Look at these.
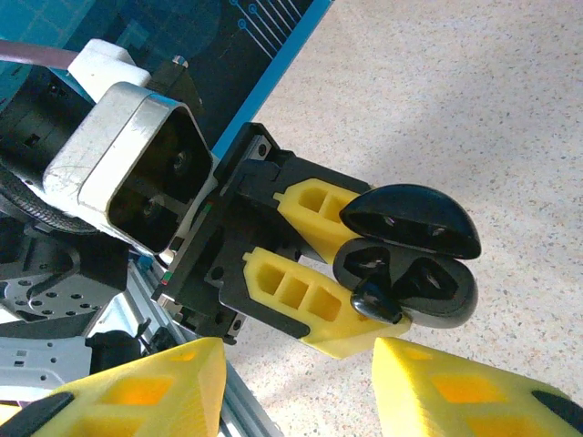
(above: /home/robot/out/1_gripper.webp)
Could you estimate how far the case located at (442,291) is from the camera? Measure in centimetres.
11.4 centimeters
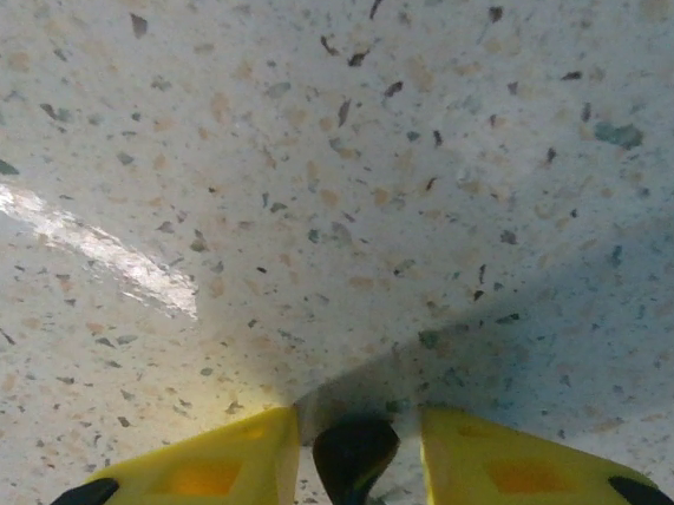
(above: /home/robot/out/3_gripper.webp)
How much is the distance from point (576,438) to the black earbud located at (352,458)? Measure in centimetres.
4.8 centimeters
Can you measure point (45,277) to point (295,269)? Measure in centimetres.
4.3 centimeters
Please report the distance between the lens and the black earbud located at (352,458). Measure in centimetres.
8.2 centimeters
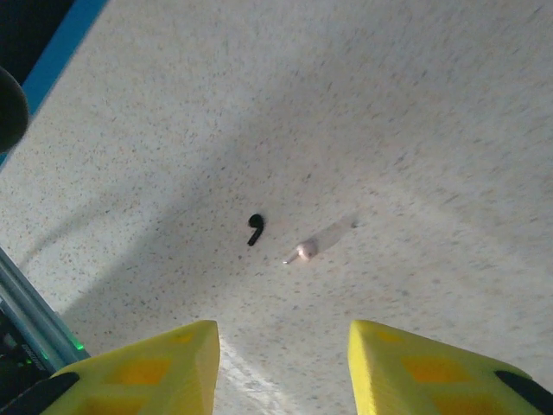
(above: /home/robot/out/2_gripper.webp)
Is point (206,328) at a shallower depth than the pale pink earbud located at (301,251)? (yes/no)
yes
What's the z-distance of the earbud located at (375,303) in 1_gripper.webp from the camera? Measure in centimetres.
11.5 centimeters
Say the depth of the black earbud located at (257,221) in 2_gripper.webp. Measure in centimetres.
33.5 centimeters
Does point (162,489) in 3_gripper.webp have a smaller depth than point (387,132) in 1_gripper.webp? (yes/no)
yes
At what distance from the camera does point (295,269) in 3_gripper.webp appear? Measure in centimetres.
7.7 centimeters
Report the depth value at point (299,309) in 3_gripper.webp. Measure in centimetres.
8.1 centimeters
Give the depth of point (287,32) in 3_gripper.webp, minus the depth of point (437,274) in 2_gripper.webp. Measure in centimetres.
-21.7 centimeters
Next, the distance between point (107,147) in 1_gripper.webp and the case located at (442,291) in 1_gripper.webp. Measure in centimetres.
10.9 centimeters
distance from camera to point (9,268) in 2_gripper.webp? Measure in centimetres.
43.9 centimeters
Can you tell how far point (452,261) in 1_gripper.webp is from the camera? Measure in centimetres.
11.4 centimeters
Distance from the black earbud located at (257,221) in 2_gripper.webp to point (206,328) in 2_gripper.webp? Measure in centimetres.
25.3 centimeters
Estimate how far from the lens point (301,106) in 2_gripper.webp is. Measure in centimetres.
34.7 centimeters
